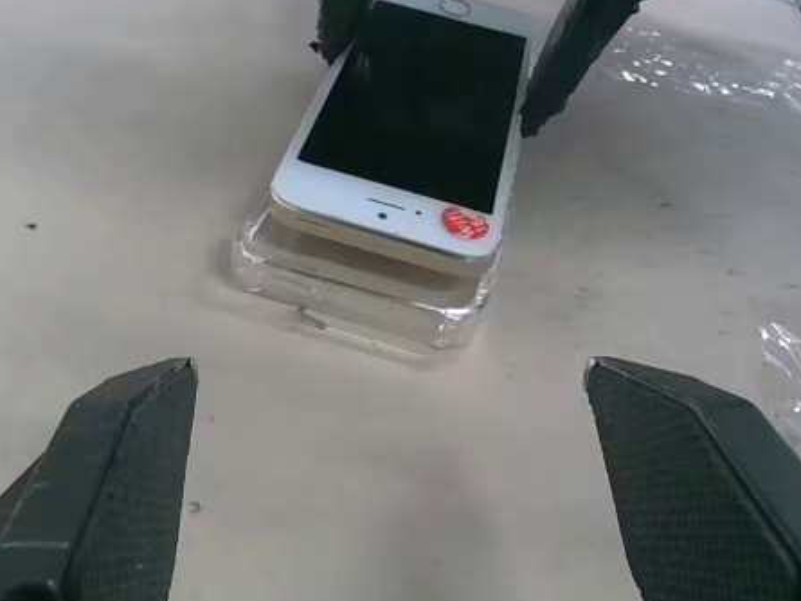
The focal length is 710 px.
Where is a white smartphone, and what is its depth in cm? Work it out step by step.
Position in the image: (443, 128)
Edge pixels: (315, 95), (518, 152)
Apparent size = √((518 − 315)² + (152 − 95)²) = 211 px
Real size ≈ 5.2 cm
Distance = focal length × real size ÷ apparent size = 710 × 5.2 ÷ 211 = 17.5 cm
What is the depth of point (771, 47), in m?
0.264
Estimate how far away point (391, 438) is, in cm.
13.1
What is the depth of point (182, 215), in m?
0.161
